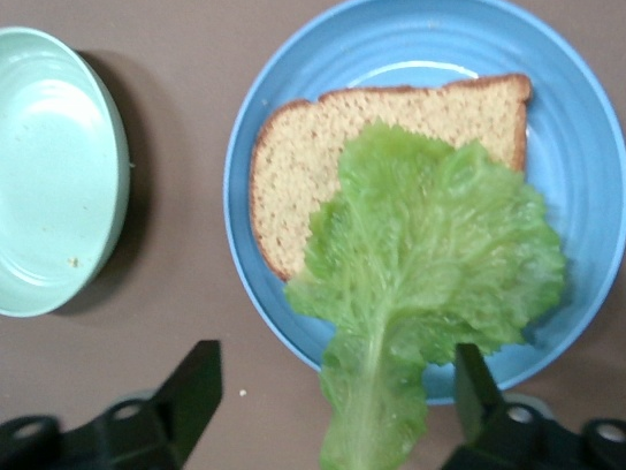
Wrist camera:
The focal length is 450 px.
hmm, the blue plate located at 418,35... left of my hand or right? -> Right.
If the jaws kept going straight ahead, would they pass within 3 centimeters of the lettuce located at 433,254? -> Nope.
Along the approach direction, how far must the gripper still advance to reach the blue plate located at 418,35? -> 7.4 centimeters.
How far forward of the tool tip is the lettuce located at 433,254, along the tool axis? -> 3.5 centimeters.
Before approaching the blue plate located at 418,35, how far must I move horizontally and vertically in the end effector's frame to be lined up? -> Right 3.5 centimeters and up 13.2 centimeters.
